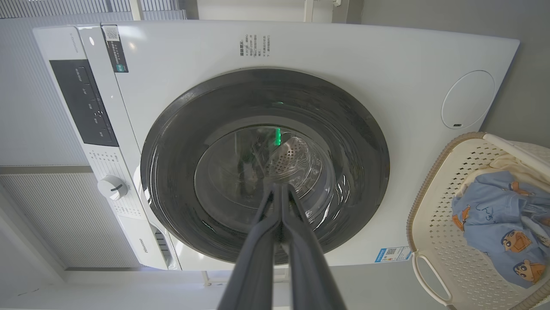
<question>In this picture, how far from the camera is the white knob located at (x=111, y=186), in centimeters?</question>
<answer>The white knob located at (x=111, y=186) sits about 40.2 centimeters away.</answer>
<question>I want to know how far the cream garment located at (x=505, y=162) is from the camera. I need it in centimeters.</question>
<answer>Roughly 33.1 centimeters.</answer>
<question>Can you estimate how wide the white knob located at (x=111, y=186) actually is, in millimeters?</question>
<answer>Just about 47 millimeters.</answer>
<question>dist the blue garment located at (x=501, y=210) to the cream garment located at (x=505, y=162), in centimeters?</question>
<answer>Close to 9.4 centimeters.</answer>
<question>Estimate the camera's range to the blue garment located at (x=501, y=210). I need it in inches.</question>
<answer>I'd estimate 11.5 inches.</answer>
